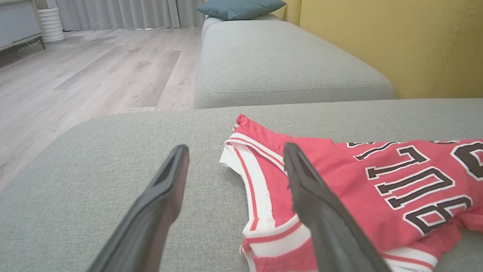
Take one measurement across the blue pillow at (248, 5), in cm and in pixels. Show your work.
Real size ≈ 63.9 cm
Edge pixels: (196, 7), (285, 5)
Size in the image = sqrt((285 - 196)^2 + (7 - 5)^2) = 89 px
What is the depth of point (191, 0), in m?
3.31
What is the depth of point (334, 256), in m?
0.06
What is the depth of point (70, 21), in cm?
330.8
